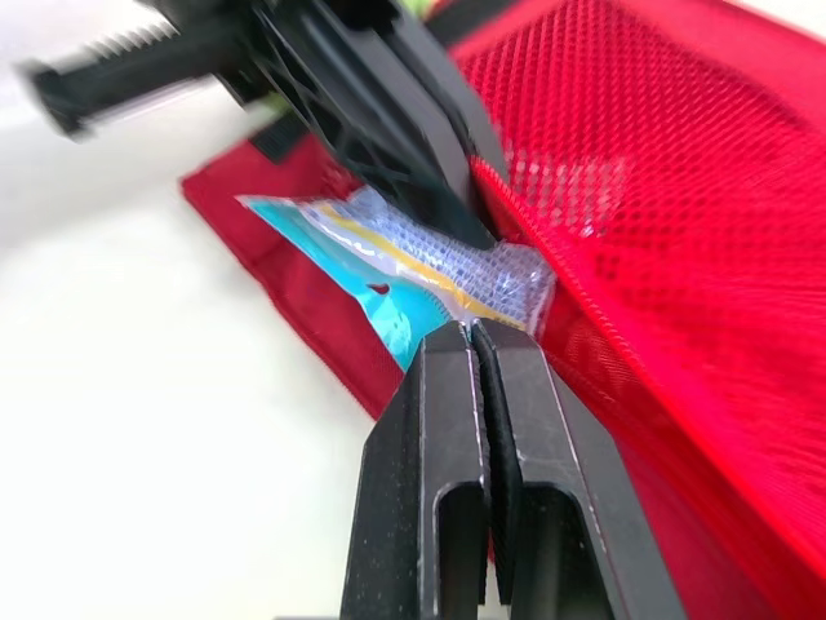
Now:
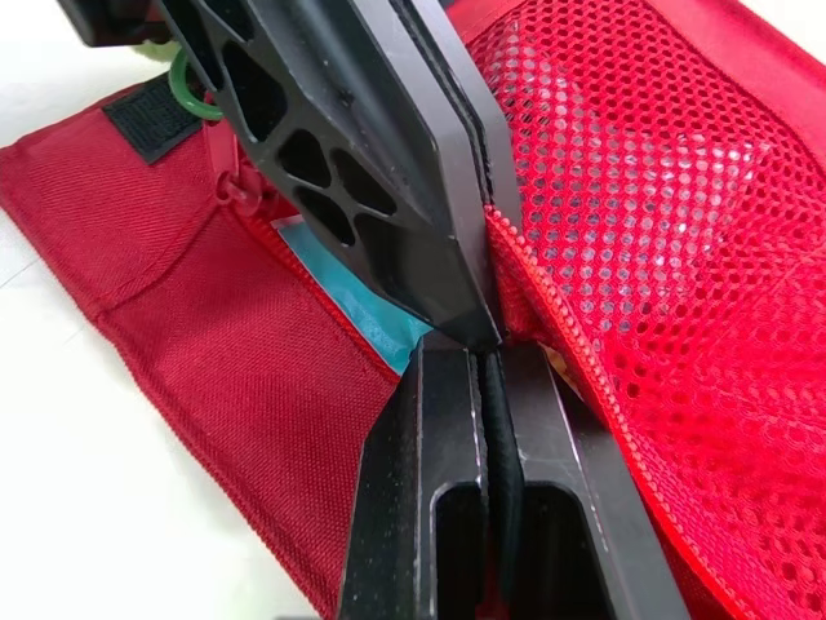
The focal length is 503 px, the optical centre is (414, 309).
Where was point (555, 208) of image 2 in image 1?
[548, 132]
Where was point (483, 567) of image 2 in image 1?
on the gripper
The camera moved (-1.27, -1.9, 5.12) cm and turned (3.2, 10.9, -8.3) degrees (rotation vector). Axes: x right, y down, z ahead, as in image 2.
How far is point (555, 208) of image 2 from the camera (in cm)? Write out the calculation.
Same point in image 1: (548, 132)
Lens distortion: small
Corrected for the turn = (548, 132) rotated by (-3.2, -10.9, 8.3) degrees = (469, 182)
Shift in x = 469 − 555 = -86 px
Pixels from centre = 469 − 414 = 55 px
Depth = (focal length × move right − pixels from centre × move ahead) / shift = (503 × (-1.27) − 55 × 5.12) / (-86) = (-638.81 − 281.6) / (-86) = -920.41 / (-86) = 10.7 cm
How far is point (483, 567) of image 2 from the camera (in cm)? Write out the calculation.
Same point in image 1: it moves with the camera, so can't triangulate
Depth by eye ≈ 6.1 cm
